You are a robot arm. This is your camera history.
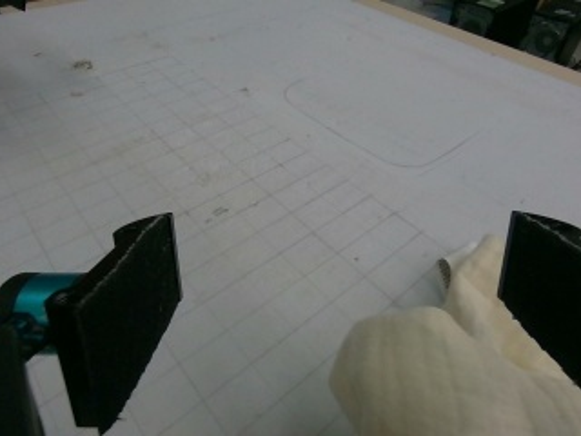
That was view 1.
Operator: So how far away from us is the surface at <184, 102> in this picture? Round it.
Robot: 32 centimetres.
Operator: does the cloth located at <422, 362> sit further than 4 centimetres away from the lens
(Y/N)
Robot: Y.
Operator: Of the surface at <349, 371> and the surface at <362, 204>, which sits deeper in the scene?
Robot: The surface at <362, 204>.
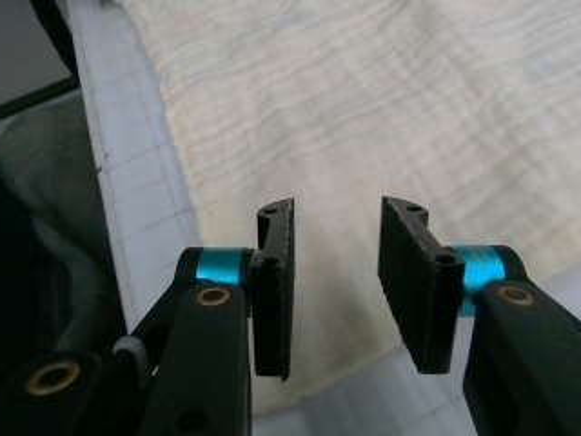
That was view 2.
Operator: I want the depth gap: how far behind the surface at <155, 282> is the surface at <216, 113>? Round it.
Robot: 4 centimetres.
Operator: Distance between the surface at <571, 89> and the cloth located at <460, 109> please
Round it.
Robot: 4 centimetres.
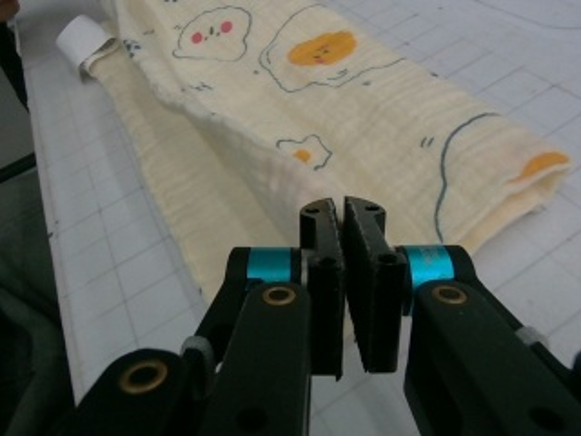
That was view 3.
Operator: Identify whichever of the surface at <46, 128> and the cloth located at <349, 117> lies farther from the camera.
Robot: The surface at <46, 128>.
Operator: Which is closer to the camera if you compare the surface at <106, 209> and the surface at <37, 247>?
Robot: The surface at <106, 209>.
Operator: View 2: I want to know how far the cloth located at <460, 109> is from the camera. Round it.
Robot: 15 centimetres.
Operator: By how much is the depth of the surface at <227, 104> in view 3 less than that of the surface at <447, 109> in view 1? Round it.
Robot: 10 centimetres.
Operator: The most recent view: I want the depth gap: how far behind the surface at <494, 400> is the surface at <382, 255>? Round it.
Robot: 3 centimetres.
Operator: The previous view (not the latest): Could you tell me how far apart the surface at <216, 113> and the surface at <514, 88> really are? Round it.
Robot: 12 centimetres.
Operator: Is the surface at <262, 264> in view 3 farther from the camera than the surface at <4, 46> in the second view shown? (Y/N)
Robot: N.
